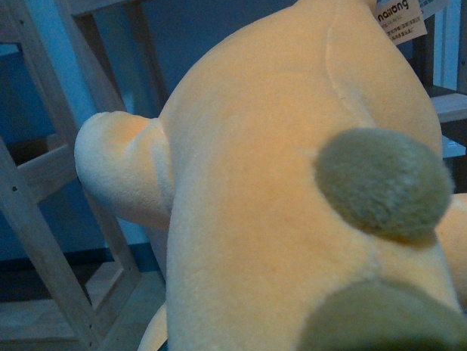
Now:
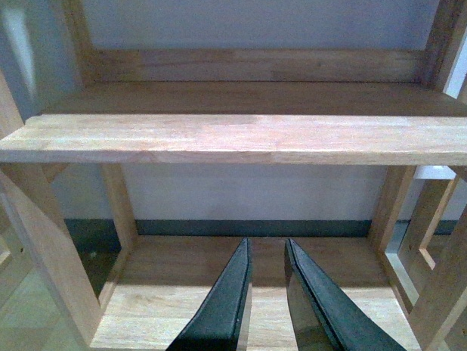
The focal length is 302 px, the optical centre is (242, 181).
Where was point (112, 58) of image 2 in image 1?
hidden
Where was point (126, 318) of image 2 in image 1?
out of view
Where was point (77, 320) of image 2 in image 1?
out of view
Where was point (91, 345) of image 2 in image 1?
out of view
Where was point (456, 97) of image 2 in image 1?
out of view
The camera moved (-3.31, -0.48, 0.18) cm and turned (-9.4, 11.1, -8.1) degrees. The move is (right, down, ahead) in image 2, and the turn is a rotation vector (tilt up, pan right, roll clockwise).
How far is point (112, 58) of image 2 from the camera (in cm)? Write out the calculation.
In image 1: hidden, so can't triangulate
Depth by eye ≈ 54.1 cm
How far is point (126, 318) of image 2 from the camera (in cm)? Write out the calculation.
In image 1: out of view, so can't triangulate
Depth by eye ≈ 59.7 cm
